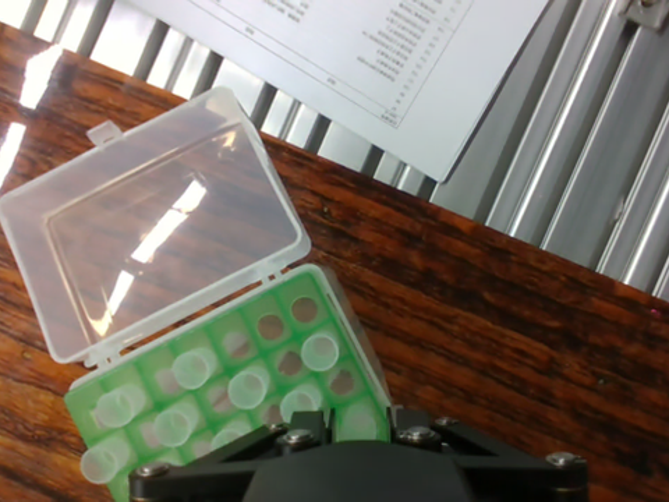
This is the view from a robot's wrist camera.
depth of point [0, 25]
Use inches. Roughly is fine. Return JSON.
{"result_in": 17}
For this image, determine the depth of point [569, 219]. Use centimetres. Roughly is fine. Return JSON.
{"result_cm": 41}
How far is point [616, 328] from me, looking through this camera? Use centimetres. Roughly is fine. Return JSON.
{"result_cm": 40}
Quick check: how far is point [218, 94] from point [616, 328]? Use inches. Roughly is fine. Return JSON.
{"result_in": 11}
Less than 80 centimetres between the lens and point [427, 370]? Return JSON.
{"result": true}
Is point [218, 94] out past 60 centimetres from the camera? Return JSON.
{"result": false}
